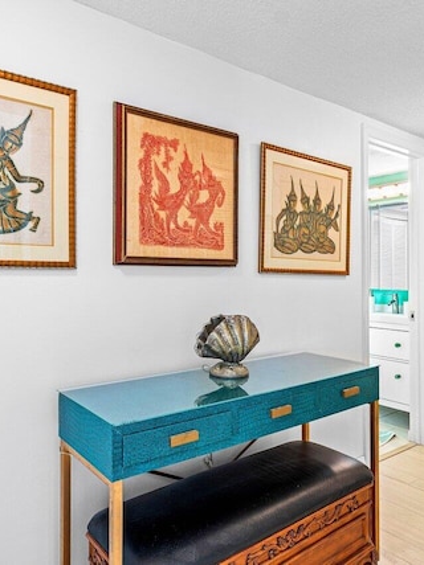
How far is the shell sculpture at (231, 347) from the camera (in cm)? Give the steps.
Edge pixels: (227, 314), (227, 380)
Real size ≈ 26.4 cm
Size in pixels = 380 − 314 = 66 px
Focal length ≈ 460 px
Depth = focal length × real size / size in pixels = 460 × 26.4 / 66 = 184.0 cm
